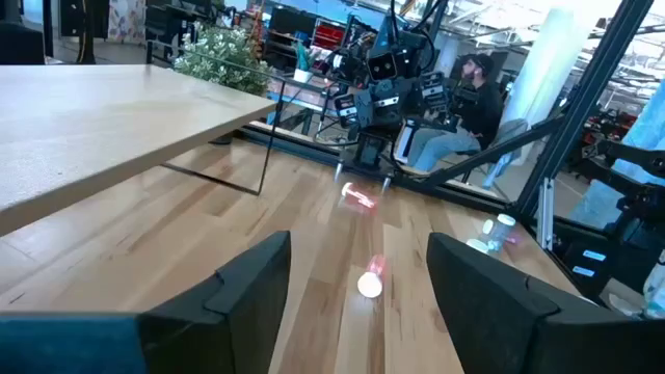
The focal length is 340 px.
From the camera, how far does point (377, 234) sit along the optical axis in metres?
0.510

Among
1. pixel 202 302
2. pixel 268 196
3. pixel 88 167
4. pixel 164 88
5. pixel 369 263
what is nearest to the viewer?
pixel 202 302

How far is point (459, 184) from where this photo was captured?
775 millimetres

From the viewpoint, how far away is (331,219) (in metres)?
0.513

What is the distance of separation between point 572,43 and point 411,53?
3.829m

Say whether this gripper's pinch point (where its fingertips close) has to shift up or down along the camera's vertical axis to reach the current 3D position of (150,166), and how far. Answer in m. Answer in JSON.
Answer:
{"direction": "up", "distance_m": 0.034}

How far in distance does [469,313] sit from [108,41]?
653.8 centimetres

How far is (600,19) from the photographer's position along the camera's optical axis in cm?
331.6

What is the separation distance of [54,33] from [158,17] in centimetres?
197.8

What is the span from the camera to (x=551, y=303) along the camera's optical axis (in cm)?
6.2

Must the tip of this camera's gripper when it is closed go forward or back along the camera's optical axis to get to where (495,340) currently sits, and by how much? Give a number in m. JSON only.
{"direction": "back", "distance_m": 0.038}

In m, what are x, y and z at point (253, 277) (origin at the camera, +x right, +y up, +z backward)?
(-0.018, -0.019, -0.072)

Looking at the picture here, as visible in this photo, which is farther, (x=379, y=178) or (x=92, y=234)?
(x=379, y=178)

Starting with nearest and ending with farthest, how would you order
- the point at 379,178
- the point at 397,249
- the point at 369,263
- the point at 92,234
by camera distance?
1. the point at 92,234
2. the point at 369,263
3. the point at 397,249
4. the point at 379,178

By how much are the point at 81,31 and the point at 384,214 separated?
4.679 metres

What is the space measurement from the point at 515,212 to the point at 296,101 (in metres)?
1.237

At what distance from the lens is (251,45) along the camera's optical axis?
616mm

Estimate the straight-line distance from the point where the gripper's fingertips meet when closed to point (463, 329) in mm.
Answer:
38

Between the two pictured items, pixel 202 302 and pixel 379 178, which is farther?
pixel 379 178

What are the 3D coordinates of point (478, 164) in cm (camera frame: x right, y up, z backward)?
(29.8, 5.2, -69.5)

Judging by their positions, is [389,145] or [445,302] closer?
[445,302]

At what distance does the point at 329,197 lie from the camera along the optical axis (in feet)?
1.921

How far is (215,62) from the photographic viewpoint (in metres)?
0.567

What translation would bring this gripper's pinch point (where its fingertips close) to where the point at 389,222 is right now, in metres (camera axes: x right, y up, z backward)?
(0.079, -0.035, -0.445)

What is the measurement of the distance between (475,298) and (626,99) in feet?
15.250

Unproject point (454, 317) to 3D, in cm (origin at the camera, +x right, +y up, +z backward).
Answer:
(3.2, -3.4, -8.8)

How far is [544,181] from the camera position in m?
0.687
